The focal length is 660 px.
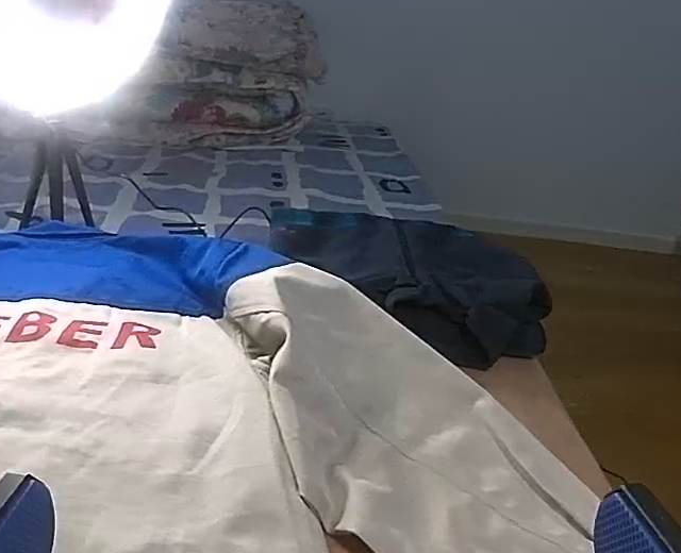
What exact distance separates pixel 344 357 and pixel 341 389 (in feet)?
0.097

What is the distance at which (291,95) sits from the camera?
4.177 ft

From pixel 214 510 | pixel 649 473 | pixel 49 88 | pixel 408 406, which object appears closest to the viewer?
pixel 214 510

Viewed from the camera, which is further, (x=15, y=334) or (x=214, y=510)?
(x=15, y=334)

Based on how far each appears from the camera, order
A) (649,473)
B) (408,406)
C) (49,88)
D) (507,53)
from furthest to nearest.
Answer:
1. (507,53)
2. (649,473)
3. (49,88)
4. (408,406)

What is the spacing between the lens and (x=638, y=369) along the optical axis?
1209mm

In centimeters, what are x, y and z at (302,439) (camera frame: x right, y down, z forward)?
(-2.5, 10.8, 42.4)

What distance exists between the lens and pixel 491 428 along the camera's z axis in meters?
0.466

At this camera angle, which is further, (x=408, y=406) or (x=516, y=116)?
(x=516, y=116)

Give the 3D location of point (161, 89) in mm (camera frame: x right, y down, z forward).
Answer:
(-348, -365, 1209)

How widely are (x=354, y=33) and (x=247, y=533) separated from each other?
5.006 feet

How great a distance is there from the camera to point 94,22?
26.93 inches

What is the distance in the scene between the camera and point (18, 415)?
42.4 centimetres

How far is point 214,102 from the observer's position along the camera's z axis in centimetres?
123.9

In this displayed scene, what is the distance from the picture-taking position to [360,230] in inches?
28.22

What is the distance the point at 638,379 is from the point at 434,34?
1.043 meters

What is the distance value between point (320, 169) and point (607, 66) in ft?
3.731

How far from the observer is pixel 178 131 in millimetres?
1182

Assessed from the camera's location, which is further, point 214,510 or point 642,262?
point 642,262

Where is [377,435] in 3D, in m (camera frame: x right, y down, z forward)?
(0.026, 0.111, 0.446)

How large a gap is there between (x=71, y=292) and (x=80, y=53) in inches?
11.73

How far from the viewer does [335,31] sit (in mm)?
1647

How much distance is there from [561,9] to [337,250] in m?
1.384
